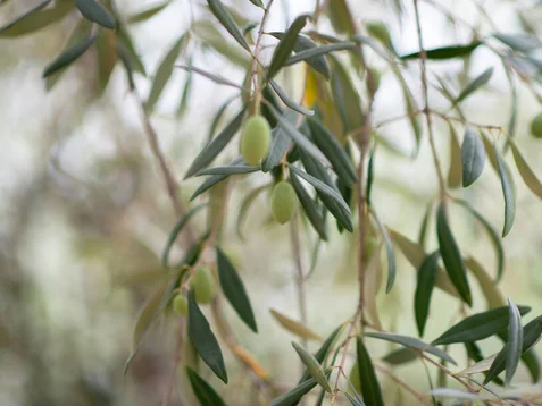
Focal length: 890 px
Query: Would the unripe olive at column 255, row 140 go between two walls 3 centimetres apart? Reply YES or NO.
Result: YES
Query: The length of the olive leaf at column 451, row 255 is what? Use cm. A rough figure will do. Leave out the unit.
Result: 6
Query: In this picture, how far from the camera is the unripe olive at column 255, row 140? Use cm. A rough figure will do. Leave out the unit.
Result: 35
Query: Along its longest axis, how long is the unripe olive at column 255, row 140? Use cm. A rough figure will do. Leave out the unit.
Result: 2
